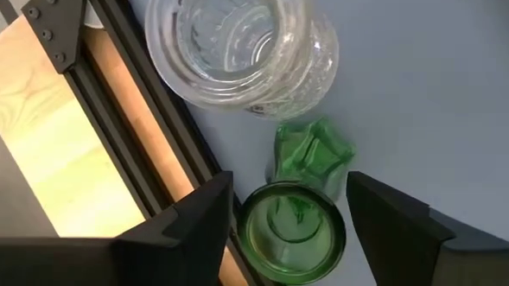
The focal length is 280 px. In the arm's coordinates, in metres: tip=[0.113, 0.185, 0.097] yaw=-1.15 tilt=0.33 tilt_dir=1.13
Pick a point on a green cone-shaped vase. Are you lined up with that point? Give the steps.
Green cone-shaped vase: at (293, 229)
Spot straight below the gripper: (289, 182)
Offset right in the image ≈ 0.002 m
Offset up in the image ≈ -0.018 m
Image right, in the arm's axes = (cos(yaw), sin(yaw)) = (cos(-1.15), sin(-1.15)) = (0.408, -0.913)
Image up, in the arm's axes = (-sin(yaw), cos(yaw)) = (0.913, 0.408)
Move = offset right × image right + offset up × image up = 0.002 × (0.408, -0.913) + (-0.018) × (0.913, 0.408) = (-0.016, -0.009) m
Goal = tip + move = (0.113, 0.185) + (-0.016, -0.009) = (0.097, 0.176) m
Distance to move = √((-0.016)² + (-0.009)²) = 0.018 m
Lined up (within 0.02 m)? 0.018 < 0.02, so yes
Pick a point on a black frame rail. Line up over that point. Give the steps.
Black frame rail: at (167, 103)
Spot straight below the gripper: (289, 182)
Offset right in the image ≈ -0.107 m
Offset up in the image ≈ 0.032 m
Image right, in the arm's axes = (cos(yaw), sin(yaw)) = (cos(-1.15), sin(-1.15)) = (0.408, -0.913)
Image up, in the arm's axes = (-sin(yaw), cos(yaw)) = (0.913, 0.408)
Move = offset right × image right + offset up × image up = -0.107 × (0.408, -0.913) + 0.032 × (0.913, 0.408) = (-0.014, 0.111) m
Goal = tip + move = (0.113, 0.185) + (-0.014, 0.111) = (0.099, 0.296) m
Distance to move = √((-0.014)² + 0.111²) = 0.112 m
Lined up already (within 0.02 m)? 0.112 ≥ 0.02, so no
